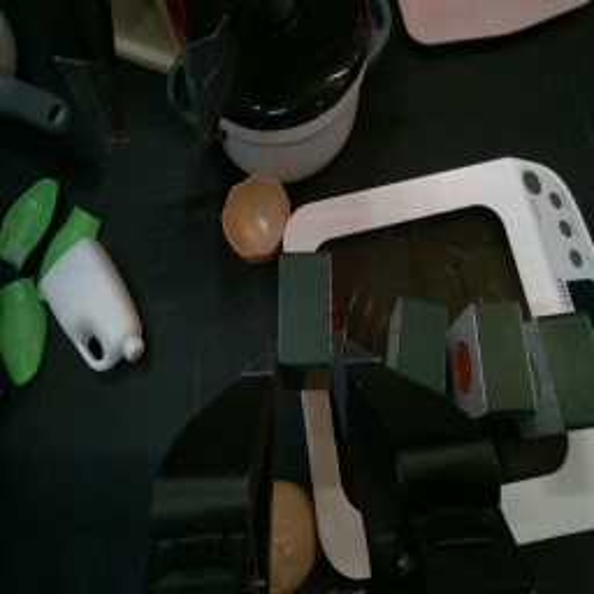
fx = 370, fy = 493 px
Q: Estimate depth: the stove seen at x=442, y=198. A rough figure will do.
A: 23 cm.
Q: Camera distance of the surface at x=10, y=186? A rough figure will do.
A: 29 cm.
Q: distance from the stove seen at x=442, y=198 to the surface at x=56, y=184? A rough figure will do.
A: 29 cm.
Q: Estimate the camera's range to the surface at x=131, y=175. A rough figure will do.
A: 28 cm.
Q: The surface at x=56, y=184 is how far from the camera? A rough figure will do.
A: 28 cm.
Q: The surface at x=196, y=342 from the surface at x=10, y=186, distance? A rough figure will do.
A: 19 cm.
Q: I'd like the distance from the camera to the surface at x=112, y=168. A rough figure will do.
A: 29 cm.
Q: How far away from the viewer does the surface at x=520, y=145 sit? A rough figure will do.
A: 26 cm.
